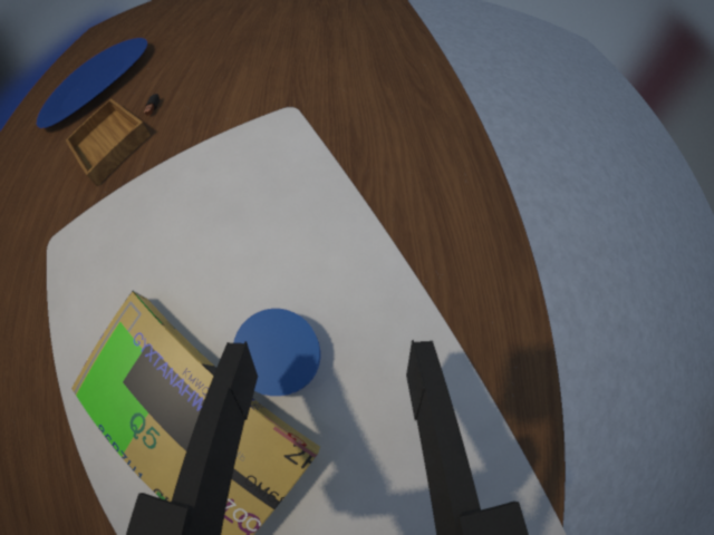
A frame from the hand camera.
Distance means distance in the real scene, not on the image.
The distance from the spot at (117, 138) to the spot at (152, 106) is 0.053 meters.
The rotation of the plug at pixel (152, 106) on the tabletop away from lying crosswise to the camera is 82 deg.
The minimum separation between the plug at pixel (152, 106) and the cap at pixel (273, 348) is 0.273 meters.
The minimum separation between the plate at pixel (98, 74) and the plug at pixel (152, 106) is 0.114 meters.
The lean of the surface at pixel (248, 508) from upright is 90 deg.
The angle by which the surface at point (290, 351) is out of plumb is 90 deg.
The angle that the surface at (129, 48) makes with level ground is 16 deg.
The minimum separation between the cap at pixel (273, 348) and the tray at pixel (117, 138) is 0.230 meters.
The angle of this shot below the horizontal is 68 deg.
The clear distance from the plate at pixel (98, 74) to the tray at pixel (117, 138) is 0.057 meters.
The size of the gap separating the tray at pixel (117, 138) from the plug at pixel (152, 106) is 0.014 meters.
